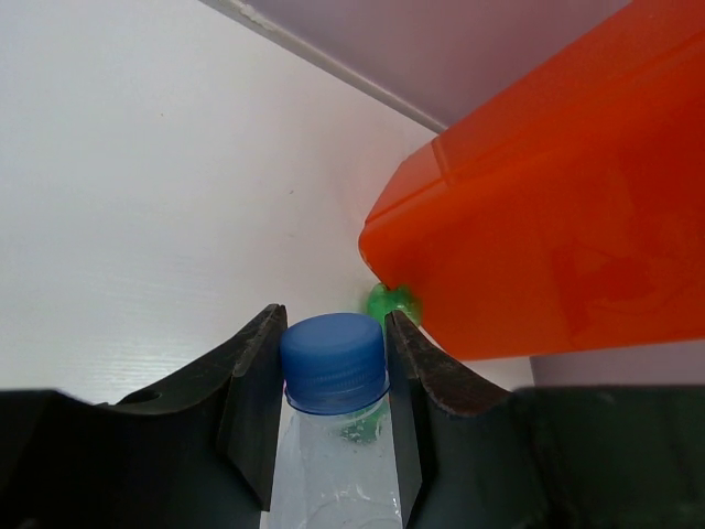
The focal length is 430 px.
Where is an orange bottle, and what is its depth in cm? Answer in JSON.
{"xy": [542, 228], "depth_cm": 36.3}
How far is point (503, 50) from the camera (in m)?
0.59
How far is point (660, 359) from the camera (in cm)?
60.8
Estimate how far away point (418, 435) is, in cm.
7.7
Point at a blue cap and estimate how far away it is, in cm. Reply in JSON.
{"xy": [334, 366], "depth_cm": 12.9}
